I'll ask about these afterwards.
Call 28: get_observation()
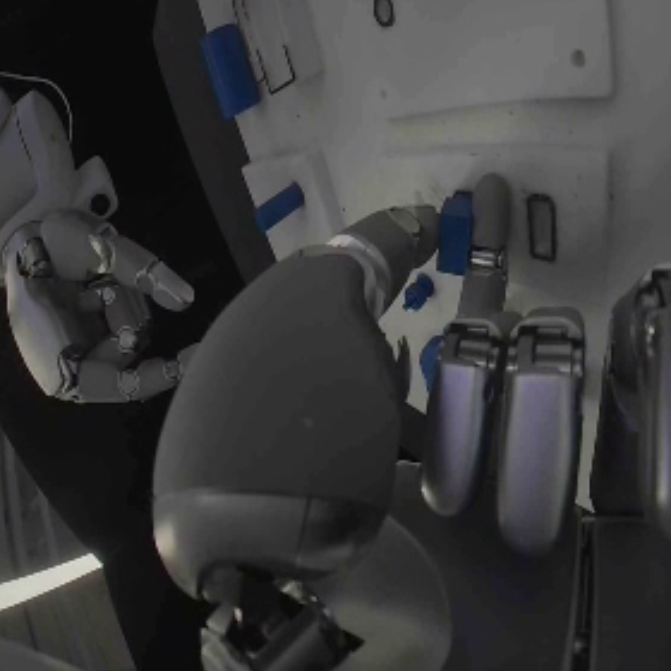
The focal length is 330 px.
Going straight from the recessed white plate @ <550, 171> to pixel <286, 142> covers 8.4 inches.
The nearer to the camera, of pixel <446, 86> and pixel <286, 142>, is pixel <446, 86>.
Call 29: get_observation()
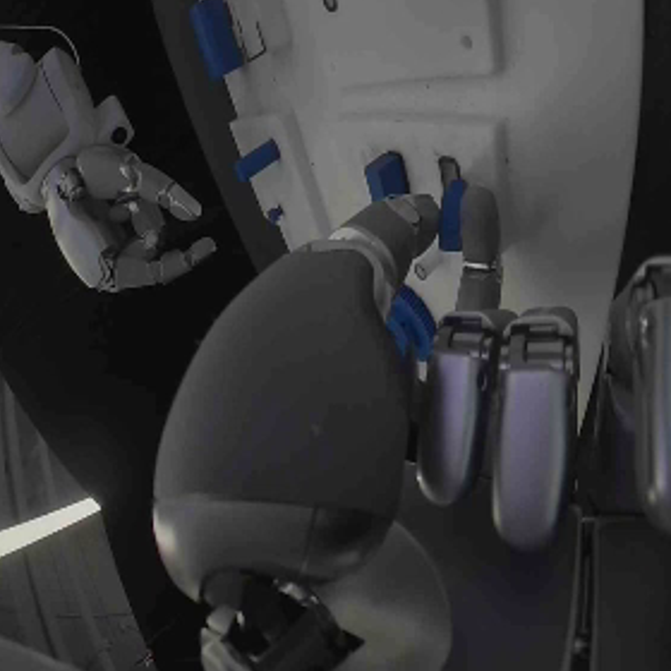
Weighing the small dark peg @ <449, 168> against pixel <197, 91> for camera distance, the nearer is the small dark peg @ <449, 168>.
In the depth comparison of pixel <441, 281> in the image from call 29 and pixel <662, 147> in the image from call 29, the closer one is pixel <662, 147> in the image from call 29.
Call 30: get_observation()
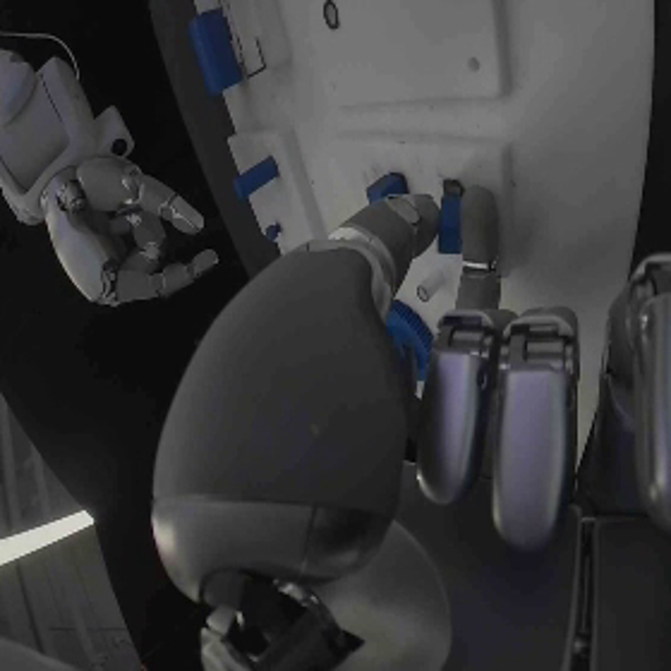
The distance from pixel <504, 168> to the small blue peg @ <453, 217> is 1.0 inches.
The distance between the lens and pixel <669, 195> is 2.5 inches.
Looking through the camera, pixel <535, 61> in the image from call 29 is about 3.1 inches away.
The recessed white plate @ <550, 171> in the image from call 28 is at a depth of 3.5 inches.
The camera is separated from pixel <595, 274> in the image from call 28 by 3.7 inches.
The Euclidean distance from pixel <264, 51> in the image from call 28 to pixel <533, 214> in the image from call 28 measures 7.2 inches.
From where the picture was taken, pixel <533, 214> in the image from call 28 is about 4.1 inches away.
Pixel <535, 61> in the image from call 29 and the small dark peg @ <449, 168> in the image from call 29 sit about 2.2 inches from each other.
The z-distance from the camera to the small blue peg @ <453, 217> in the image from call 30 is 4.8 inches.
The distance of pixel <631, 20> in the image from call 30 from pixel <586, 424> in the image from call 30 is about 6.3 inches.
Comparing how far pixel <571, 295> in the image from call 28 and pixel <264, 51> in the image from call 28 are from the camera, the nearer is pixel <571, 295> in the image from call 28.
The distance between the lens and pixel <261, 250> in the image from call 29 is 23.9 inches.
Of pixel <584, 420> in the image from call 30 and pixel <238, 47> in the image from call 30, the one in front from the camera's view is pixel <584, 420> in the image from call 30.
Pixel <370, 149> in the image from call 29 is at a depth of 6.7 inches.
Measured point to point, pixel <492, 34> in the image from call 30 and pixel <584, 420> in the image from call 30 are 6.3 inches apart.
